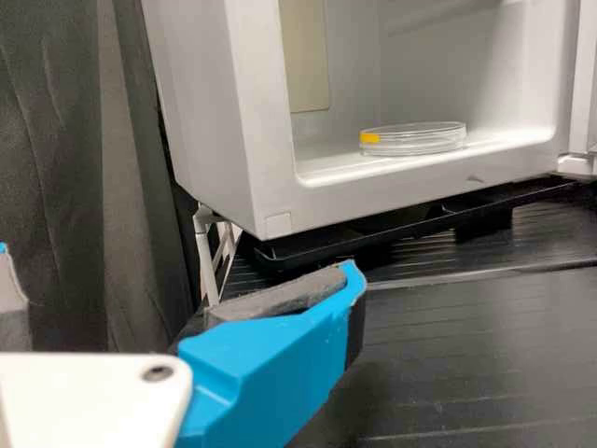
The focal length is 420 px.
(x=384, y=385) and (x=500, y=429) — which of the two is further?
(x=384, y=385)

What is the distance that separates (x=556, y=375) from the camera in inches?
7.27

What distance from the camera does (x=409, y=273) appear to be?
29.7cm

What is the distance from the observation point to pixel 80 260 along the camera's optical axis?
72.7 centimetres

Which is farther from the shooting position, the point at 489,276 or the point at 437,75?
the point at 437,75

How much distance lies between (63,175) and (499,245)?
0.650 metres

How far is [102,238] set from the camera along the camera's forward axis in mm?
731

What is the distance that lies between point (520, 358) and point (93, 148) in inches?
27.00

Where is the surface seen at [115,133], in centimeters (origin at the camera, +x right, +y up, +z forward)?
(-29.8, 14.4, 70.1)

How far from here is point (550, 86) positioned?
380 mm

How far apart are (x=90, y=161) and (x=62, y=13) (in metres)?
0.225

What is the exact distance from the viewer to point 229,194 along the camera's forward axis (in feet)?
1.012

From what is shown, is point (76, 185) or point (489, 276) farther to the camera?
point (76, 185)

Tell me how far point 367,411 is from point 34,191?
684 millimetres

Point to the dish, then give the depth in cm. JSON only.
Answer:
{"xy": [412, 139], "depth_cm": 35.4}

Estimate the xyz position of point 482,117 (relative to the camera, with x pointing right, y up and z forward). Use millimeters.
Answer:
(205, 112, 460)

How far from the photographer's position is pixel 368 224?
1.077 feet

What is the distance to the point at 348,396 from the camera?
185mm
